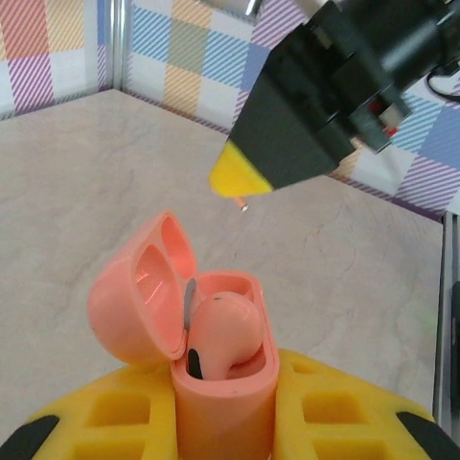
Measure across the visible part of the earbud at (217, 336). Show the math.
True span ≈ 1.5 cm
Endpoints: (188, 336), (263, 336)
Apparent span = 263 - 188 = 75 px
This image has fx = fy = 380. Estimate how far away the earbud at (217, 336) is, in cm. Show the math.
Depth = focal length · true span / apparent span = 380 · 1.5 / 75 = 7.6 cm
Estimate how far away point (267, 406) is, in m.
0.067
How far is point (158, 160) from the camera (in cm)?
61.0
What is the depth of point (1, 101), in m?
0.637
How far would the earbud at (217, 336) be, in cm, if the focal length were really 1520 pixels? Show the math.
Depth = focal length · true span / apparent span = 1520 · 1.5 / 75 = 30.4 cm
